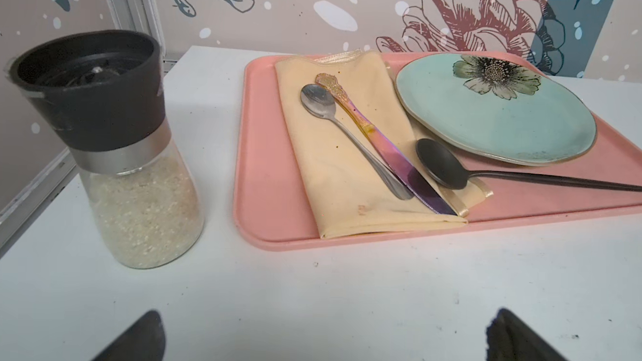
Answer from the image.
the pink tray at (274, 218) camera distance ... 24 cm
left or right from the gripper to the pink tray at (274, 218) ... left
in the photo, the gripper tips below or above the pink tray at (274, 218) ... below
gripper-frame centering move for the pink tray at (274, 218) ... 4 cm to the left and 7 cm down
